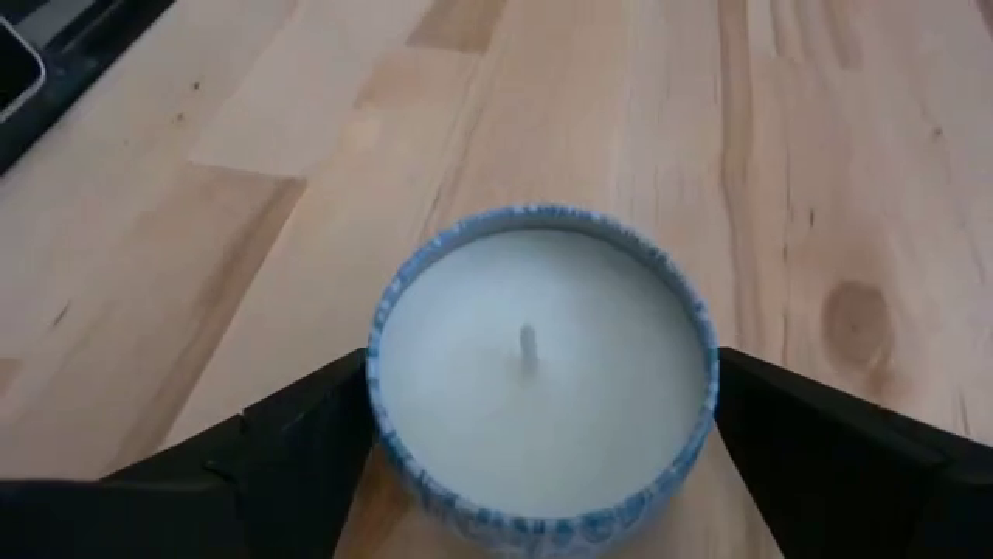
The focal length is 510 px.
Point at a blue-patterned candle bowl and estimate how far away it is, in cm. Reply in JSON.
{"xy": [540, 373], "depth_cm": 9.4}
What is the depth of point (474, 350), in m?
0.096
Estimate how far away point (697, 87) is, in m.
0.177
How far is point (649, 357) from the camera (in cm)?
9.4
